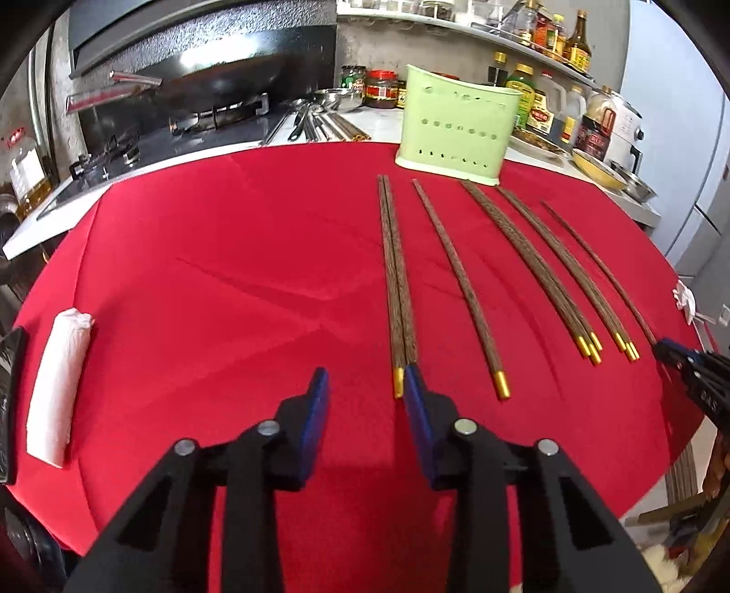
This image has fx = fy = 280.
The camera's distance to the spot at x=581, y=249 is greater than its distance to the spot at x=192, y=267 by 5.6 centimetres.
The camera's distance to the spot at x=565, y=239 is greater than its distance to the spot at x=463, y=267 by 5.4 centimetres.
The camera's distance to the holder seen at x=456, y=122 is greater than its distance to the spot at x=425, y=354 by 10.8 centimetres.
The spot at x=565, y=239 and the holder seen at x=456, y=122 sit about 18.5 centimetres from each other.
